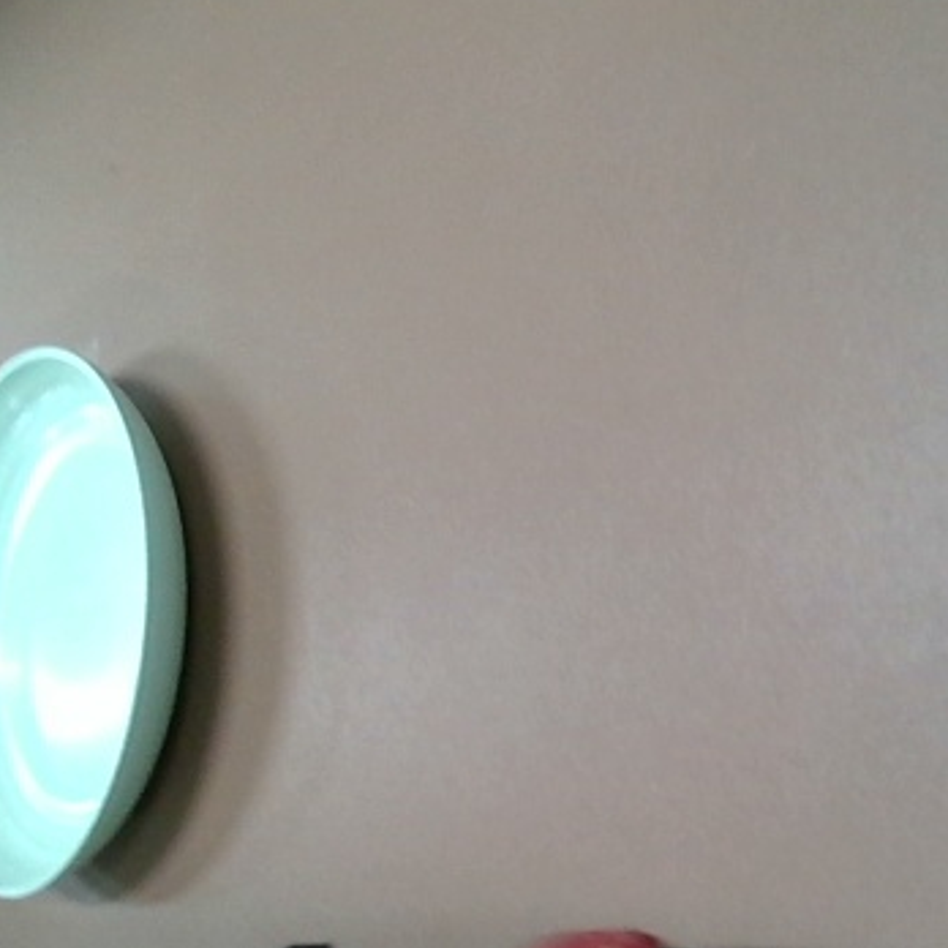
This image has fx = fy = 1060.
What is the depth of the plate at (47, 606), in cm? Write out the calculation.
Real size ≈ 20.0 cm
Edges: (33, 890), (63, 352)
Size in pixels = √((63 - 33)² + (890 - 352)²) = 539 px
Depth = focal length · real size / size in pixels = 1060 · 20.0 / 539 = 39.3 cm
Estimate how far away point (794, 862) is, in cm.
21.1
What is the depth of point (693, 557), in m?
0.232
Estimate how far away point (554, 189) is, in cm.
26.7
